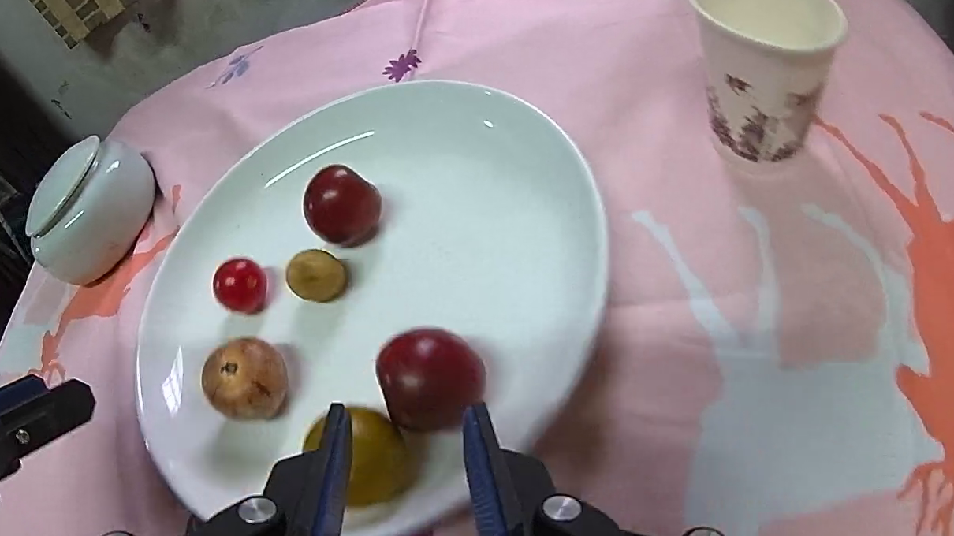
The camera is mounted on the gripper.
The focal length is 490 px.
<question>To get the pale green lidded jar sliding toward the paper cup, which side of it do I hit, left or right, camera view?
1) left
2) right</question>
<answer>1</answer>
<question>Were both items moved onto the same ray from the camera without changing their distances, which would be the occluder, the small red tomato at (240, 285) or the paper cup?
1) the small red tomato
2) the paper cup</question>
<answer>2</answer>
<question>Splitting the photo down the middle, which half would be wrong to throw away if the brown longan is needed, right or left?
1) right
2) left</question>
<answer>2</answer>
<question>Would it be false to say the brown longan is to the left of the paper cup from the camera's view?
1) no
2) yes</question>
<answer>1</answer>
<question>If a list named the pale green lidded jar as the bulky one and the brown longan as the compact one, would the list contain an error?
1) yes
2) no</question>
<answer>2</answer>
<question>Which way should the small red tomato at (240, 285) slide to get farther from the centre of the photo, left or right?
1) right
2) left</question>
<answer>2</answer>
